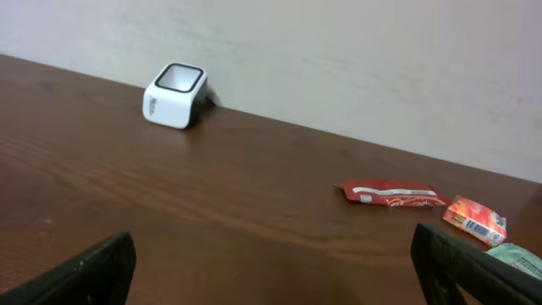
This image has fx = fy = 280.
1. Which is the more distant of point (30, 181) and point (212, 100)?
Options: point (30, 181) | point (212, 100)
point (212, 100)
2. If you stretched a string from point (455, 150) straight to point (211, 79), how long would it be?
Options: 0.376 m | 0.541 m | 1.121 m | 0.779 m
0.541 m
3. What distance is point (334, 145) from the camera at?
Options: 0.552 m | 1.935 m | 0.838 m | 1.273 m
0.552 m
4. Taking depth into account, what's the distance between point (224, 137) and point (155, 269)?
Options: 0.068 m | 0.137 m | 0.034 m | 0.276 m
0.276 m
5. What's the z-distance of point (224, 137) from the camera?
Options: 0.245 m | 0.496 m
0.496 m
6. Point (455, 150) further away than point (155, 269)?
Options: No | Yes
Yes
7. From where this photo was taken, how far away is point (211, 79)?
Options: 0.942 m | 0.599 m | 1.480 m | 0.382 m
0.599 m
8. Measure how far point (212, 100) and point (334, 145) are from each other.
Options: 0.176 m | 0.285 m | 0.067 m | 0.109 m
0.285 m
